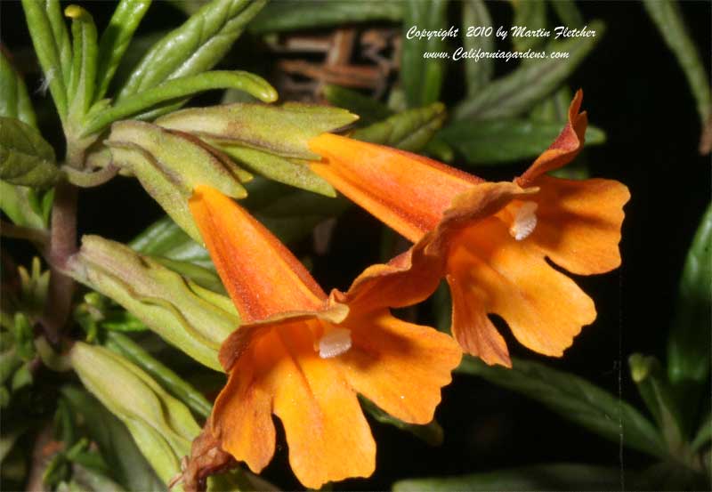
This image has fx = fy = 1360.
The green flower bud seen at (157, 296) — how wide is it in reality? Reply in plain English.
About 0.8 centimeters.
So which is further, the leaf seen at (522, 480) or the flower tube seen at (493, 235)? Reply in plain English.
The leaf is deeper.
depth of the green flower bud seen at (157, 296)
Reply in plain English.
About 17.8 centimeters.
